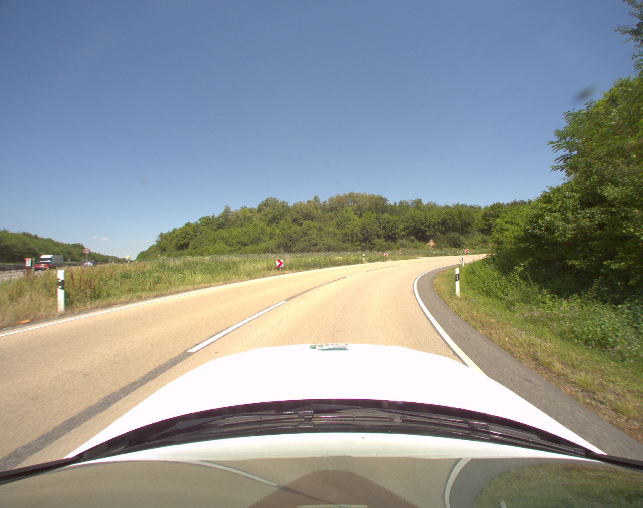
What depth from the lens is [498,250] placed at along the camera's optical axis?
1270cm

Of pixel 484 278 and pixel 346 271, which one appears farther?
pixel 346 271

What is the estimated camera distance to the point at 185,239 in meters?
77.5

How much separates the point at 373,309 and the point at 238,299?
4.08 metres

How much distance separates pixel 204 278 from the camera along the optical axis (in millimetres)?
12912

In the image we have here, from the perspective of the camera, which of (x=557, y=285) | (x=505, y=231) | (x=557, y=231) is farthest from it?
(x=505, y=231)

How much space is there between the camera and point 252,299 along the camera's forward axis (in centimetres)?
759

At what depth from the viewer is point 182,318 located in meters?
5.34

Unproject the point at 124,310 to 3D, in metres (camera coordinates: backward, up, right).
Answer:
(-5.95, -1.43, -4.97)

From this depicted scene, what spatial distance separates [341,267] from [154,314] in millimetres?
17939

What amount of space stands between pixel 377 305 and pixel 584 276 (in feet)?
21.6

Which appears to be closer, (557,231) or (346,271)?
(557,231)

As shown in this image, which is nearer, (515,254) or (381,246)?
(515,254)

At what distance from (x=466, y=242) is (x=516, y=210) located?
2189 inches

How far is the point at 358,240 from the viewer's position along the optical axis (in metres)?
66.5

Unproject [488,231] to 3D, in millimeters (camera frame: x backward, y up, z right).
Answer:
(-16189, 1423, 10936)

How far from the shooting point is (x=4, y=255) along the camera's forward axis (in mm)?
79233

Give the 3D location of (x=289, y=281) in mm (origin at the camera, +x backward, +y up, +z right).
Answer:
(-12399, -1450, -1893)

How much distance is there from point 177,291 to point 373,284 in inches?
321

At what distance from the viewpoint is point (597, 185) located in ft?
22.1

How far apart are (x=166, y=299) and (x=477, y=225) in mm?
88890

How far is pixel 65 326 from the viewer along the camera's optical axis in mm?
4733

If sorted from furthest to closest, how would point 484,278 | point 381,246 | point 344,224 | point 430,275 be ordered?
point 344,224, point 381,246, point 430,275, point 484,278
